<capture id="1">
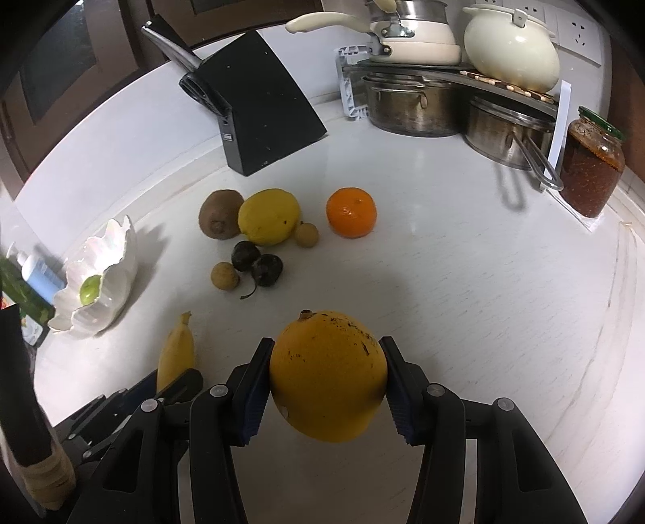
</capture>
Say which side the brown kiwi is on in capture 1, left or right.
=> Left.
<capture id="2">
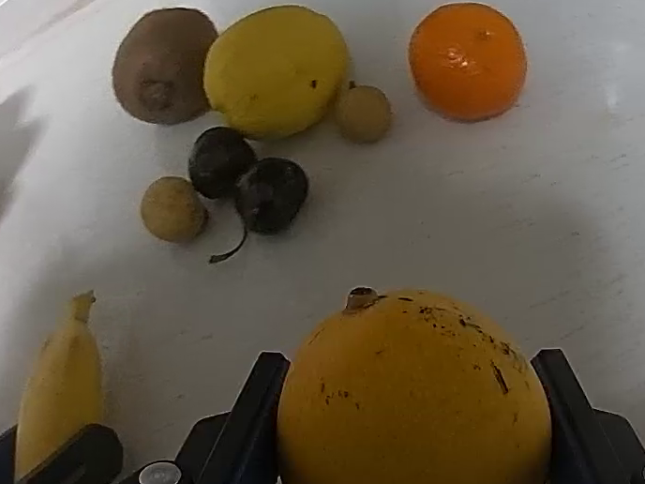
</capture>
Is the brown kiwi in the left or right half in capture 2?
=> Left.
